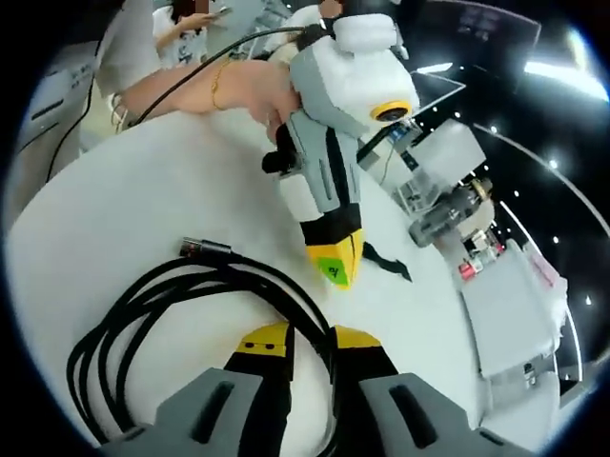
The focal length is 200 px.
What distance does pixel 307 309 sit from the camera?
140 mm

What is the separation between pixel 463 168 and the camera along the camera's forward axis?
3731 millimetres

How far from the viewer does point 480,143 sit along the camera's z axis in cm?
318.5

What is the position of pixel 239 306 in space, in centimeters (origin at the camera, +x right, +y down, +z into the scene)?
(-4.6, 4.6, 10.8)

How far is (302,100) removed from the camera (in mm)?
104

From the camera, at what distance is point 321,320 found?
0.432 ft

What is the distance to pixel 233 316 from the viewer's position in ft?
0.333

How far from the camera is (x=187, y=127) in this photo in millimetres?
158

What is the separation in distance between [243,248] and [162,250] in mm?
58

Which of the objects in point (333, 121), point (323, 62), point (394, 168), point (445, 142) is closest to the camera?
point (323, 62)

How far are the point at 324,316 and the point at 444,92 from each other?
65.7 cm

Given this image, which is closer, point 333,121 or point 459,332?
point 333,121

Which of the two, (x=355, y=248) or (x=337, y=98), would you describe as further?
(x=355, y=248)

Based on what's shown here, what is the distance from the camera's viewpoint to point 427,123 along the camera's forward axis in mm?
4023

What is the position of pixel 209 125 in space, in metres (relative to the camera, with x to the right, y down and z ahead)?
(-0.123, -0.118, 0.184)

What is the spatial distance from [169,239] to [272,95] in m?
0.127

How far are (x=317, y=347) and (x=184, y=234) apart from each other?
0.112m
